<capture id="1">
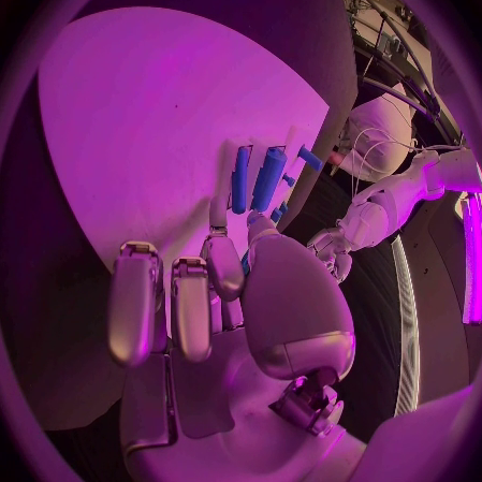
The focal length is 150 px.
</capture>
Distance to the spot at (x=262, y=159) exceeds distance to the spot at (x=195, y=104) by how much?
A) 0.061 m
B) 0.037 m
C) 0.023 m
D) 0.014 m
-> A
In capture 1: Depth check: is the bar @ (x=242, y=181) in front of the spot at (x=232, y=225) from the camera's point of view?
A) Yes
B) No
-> A
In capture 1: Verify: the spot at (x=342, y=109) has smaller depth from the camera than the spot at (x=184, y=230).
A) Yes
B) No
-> B
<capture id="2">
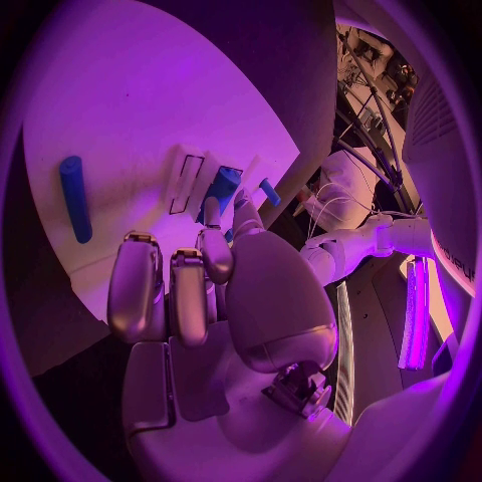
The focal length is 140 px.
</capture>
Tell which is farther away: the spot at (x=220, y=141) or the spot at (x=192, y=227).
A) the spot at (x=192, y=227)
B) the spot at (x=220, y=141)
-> A
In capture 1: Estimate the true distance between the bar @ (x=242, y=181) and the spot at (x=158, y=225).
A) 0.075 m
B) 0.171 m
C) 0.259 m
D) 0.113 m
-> A
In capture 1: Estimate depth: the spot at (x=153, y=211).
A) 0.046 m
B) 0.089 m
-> B
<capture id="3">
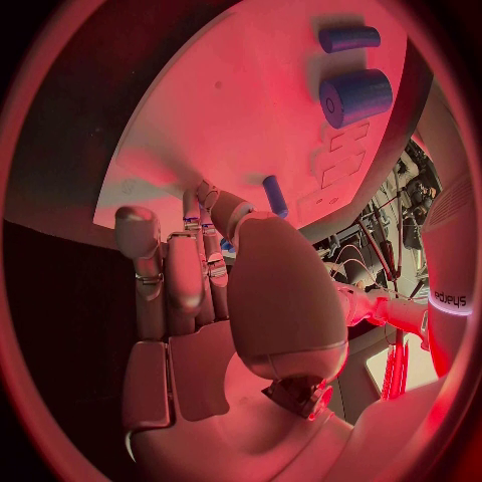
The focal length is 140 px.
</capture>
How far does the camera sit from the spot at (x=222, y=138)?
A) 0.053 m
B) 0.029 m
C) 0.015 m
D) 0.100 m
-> D
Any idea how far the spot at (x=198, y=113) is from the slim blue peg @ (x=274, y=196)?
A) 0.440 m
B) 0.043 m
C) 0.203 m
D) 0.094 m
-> D
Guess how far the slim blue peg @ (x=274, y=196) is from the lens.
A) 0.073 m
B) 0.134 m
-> B
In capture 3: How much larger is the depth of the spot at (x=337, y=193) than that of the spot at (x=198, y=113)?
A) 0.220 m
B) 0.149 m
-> B
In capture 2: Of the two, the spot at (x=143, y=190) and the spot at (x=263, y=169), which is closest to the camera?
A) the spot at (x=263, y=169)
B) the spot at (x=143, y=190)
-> B
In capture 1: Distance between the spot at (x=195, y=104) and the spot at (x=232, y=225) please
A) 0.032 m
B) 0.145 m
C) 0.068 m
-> B
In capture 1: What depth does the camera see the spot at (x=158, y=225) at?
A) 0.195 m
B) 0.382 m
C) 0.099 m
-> C
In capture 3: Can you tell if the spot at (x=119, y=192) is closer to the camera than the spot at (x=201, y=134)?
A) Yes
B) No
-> B
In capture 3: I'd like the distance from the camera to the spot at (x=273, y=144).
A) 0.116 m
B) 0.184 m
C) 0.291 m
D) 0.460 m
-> A
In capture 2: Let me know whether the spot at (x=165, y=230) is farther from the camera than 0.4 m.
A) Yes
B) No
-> B
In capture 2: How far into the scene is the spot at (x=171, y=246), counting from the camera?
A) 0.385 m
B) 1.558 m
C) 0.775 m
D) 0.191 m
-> D
